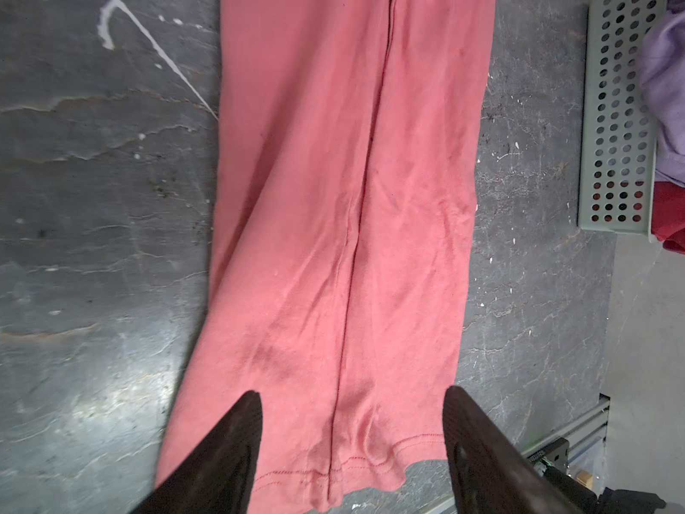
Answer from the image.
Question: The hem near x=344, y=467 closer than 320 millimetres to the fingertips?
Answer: yep

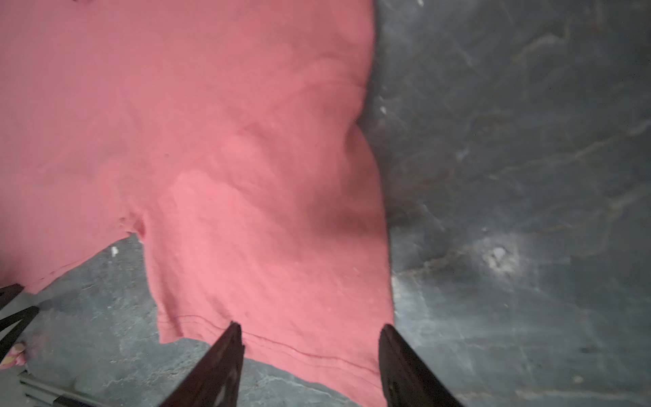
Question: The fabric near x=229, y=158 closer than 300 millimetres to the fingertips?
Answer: yep

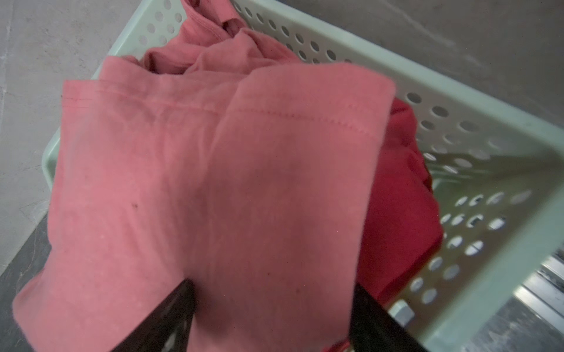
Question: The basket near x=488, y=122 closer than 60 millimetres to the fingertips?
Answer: nope

